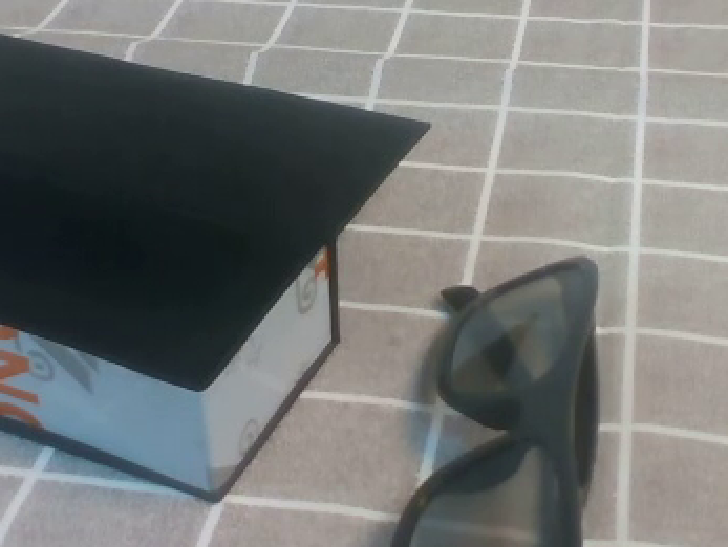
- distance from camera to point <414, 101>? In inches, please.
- 18.4 in
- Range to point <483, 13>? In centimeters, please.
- 52.4 cm
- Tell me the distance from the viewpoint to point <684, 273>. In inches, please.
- 15.0 in
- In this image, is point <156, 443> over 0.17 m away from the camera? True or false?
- true
